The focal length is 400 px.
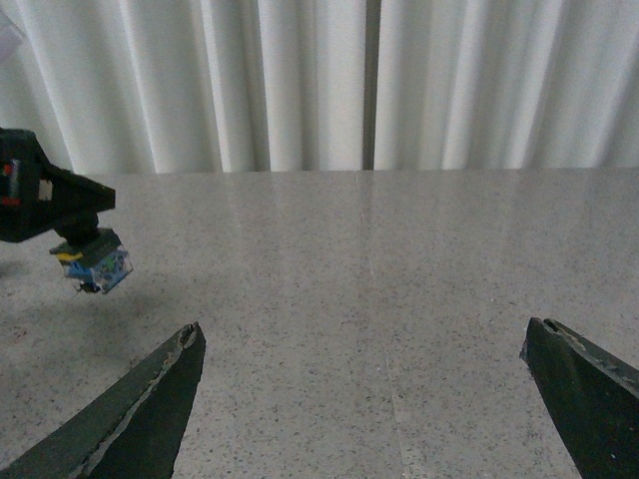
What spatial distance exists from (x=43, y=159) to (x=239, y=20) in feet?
1.52

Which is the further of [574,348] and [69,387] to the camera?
[69,387]

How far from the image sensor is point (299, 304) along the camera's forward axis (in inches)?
14.41

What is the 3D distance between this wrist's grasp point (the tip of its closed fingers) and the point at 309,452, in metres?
0.18

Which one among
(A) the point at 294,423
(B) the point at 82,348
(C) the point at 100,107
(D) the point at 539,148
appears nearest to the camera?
(A) the point at 294,423

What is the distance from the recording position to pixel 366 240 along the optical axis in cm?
46.7

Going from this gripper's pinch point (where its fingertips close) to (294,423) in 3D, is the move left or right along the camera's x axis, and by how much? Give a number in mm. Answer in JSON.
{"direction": "left", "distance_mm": 25}

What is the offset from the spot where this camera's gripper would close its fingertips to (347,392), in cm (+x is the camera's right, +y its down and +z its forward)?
(1.2, 8.3, 18.0)

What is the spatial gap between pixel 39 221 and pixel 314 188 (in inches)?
15.93

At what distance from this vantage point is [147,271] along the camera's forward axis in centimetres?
41.4

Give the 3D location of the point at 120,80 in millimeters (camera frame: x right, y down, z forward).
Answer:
(-326, -268, 644)

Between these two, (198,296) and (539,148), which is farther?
(539,148)

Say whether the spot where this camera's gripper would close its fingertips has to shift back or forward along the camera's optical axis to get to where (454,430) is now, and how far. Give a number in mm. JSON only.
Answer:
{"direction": "forward", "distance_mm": 153}

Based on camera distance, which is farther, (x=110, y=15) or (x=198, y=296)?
(x=110, y=15)

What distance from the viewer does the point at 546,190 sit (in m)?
0.60

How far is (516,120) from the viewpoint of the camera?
0.66 meters

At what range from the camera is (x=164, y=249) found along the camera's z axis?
1.486 feet

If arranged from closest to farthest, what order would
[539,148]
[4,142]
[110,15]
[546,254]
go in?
1. [4,142]
2. [546,254]
3. [110,15]
4. [539,148]

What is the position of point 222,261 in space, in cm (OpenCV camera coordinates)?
(-10.6, 1.9, 43.0)

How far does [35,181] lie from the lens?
9.19 inches

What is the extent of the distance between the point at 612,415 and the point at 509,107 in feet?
2.27

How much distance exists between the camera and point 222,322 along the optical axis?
0.34 m

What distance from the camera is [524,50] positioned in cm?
61.1

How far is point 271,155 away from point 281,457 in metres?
0.54

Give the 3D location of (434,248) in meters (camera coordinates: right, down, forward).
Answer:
(0.130, 0.006, 0.450)

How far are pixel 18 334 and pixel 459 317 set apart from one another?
379 mm

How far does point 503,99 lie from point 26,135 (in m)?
0.66
